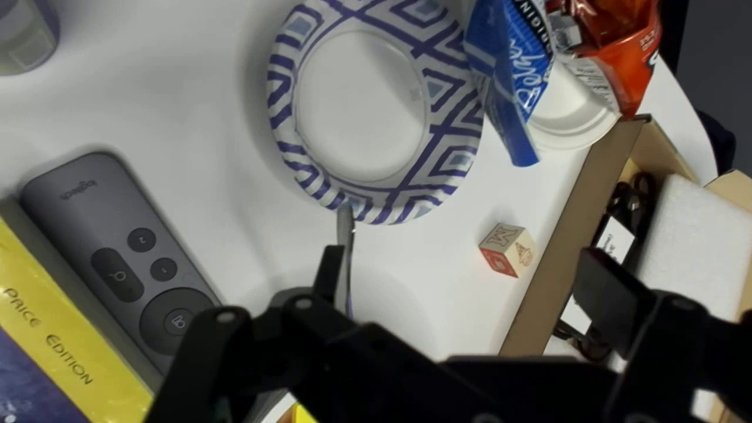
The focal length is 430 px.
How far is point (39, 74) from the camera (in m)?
0.204
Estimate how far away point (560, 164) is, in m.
0.394
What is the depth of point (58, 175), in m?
0.206
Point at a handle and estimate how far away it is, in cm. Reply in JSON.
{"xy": [346, 225], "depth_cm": 18.1}
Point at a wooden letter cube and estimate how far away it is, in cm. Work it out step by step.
Position in the image: (509, 249)
Edge pixels: (490, 231), (528, 267)
Size in the image = √((528 − 490)² + (267 − 231)²) = 52 px
Actual size ≈ 4.1 cm
Distance from the camera = focal length × actual size / size in the image = 430 × 4.1 / 52 = 33.9 cm
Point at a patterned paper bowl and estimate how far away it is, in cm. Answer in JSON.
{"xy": [376, 202], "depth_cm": 26.8}
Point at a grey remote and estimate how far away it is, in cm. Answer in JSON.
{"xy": [117, 247], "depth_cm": 22.1}
